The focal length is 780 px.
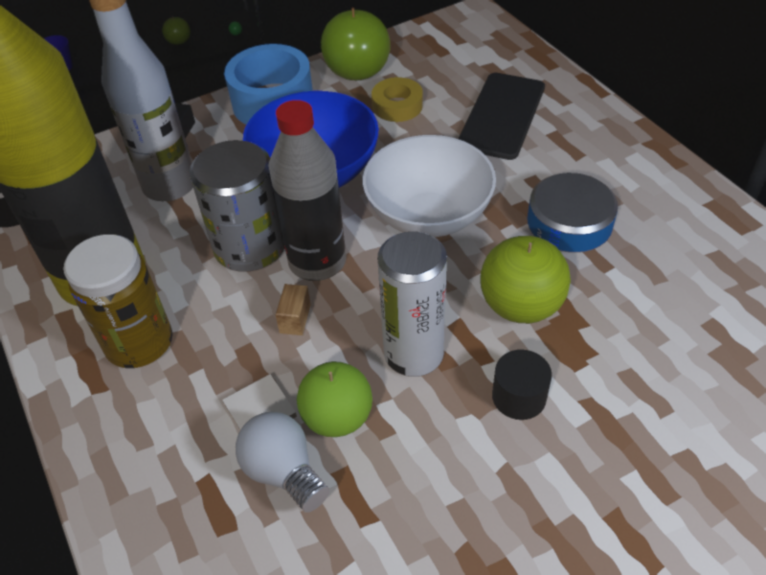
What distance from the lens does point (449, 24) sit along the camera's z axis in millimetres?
1035

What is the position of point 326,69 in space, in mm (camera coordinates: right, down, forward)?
(-70, -273, 981)

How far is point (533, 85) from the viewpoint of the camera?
0.929 meters

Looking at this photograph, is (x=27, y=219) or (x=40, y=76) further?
(x=27, y=219)

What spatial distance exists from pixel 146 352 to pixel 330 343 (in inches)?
6.36

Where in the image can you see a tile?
(258,402)

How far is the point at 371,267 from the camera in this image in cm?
76.7

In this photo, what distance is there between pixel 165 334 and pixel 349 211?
23.4 centimetres

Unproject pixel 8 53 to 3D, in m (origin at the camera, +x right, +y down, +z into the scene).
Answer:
(-0.269, -0.168, 0.563)

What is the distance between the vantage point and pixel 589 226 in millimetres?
742

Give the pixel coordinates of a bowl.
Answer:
(429, 184)

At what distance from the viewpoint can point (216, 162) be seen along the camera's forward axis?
709 mm

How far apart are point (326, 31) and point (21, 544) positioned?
106.4 centimetres

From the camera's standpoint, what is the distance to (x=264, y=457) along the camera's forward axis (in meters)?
0.586

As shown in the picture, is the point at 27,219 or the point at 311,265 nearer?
the point at 27,219

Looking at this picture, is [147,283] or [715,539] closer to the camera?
[715,539]

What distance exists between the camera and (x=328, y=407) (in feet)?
1.999

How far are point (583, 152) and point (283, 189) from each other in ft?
1.199

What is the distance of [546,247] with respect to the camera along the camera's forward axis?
26.74 inches
